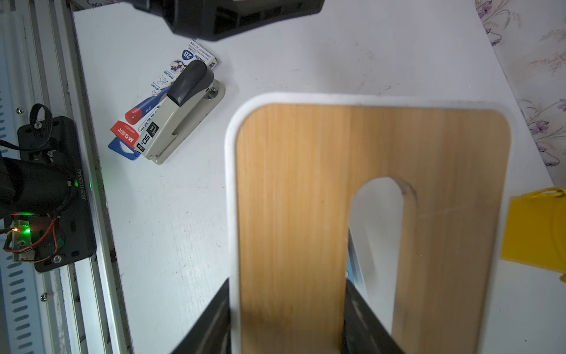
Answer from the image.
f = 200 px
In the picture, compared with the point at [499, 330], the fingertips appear higher.
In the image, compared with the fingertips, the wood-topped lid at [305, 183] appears higher.
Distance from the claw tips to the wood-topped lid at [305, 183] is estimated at 5 cm.
